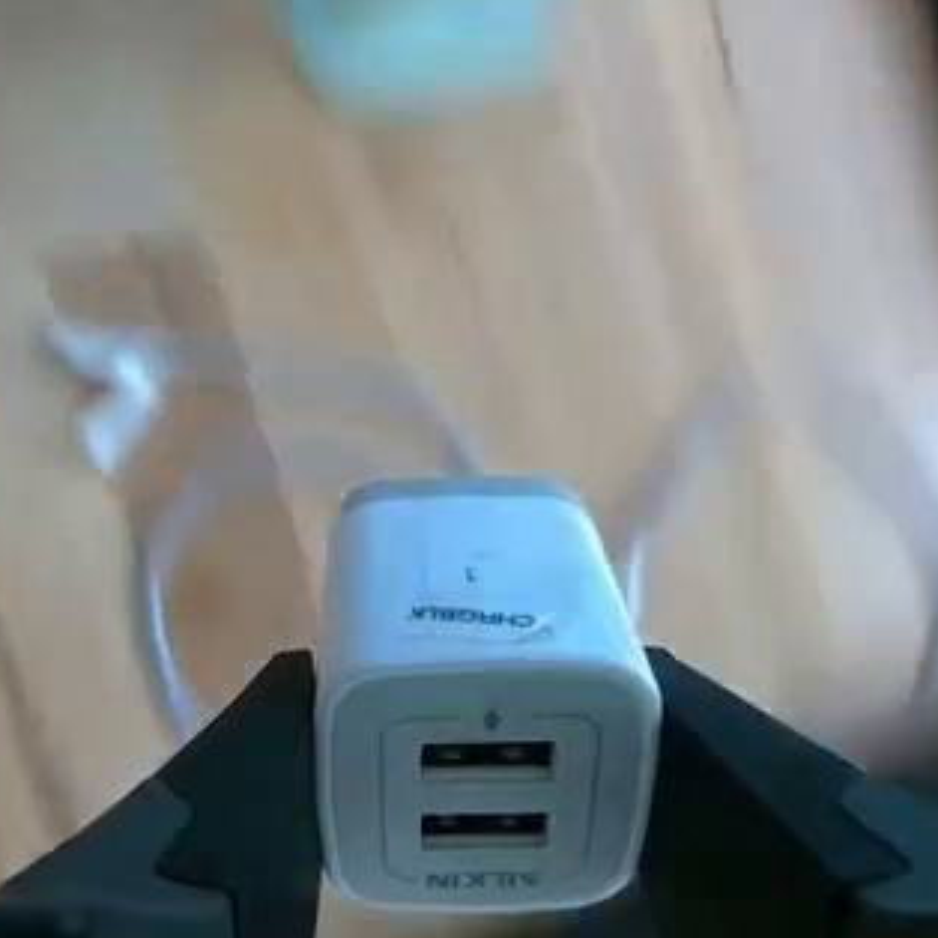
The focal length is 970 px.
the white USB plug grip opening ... 29 millimeters
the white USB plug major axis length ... 45 millimeters
